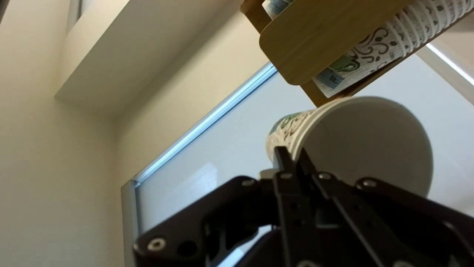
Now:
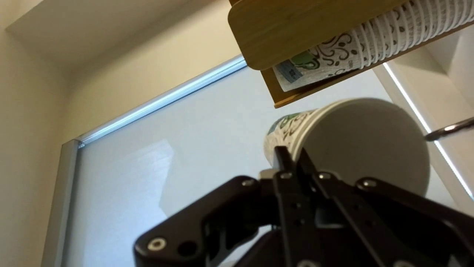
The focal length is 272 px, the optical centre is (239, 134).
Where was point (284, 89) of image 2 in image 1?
[327, 96]
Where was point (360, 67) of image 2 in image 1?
[403, 55]
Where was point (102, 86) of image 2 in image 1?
[144, 126]
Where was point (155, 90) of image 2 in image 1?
[192, 118]
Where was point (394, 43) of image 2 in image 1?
[435, 23]
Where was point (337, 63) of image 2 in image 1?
[377, 59]
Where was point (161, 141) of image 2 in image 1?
[208, 165]
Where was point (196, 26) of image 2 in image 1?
[216, 48]
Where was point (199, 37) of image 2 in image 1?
[221, 58]
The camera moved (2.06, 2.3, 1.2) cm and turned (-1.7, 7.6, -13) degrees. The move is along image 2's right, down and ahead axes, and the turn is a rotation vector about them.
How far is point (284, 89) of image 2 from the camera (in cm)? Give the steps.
Match in image 1: (327, 96)
Lens distortion: small
Without the rotation = (327, 96) rotated by (1.7, -7.6, 13) degrees = (296, 105)
Disparity in y = 105 - 89 = 16 px
Pixels from centre = 105 - 134 = -29 px
Depth = (focal length * move down - pixels from centre * move ahead) / disparity = (272 * 2.3 - (-29) * 1.2) / 16 = (625.6 - (-34.8)) / 16 = 660.4 / 16 = 41.3 cm
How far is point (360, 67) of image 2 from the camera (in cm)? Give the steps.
Match in image 1: (403, 55)
Lens distortion: small
Without the rotation = (403, 55) rotated by (1.7, -7.6, 13) degrees = (372, 85)
Disparity in y = 85 - 67 = 18 px
Pixels from centre = 85 - 134 = -49 px
Depth = (focal length * move down - pixels from centre * move ahead) / disparity = (272 * 2.3 - (-49) * 1.2) / 18 = (625.6 - (-58.8)) / 18 = 684.4 / 18 = 38.0 cm
